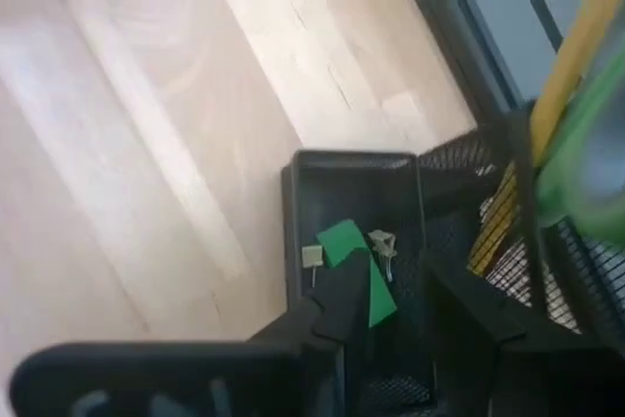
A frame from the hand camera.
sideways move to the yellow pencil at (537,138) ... right: 3.4 cm
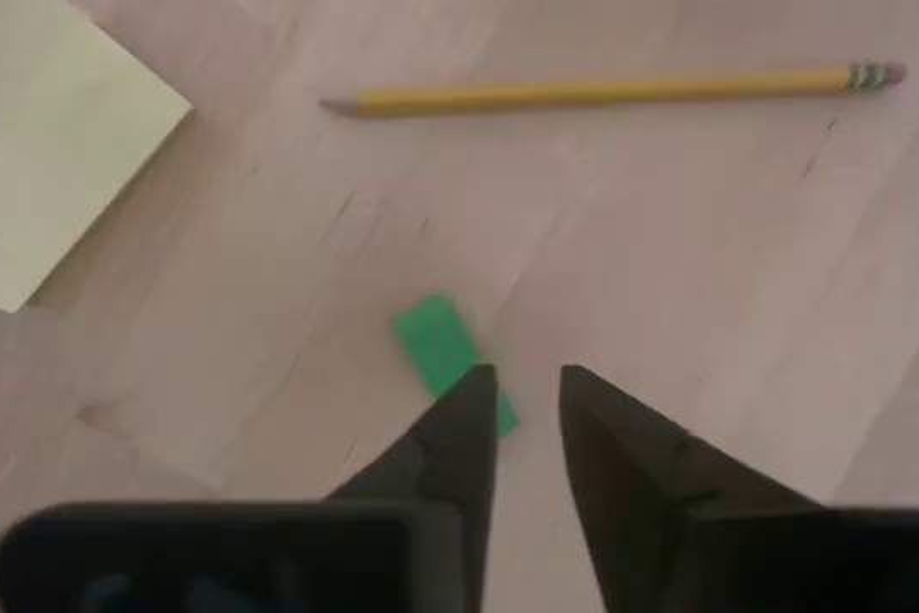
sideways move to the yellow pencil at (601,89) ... right: 3.1 cm
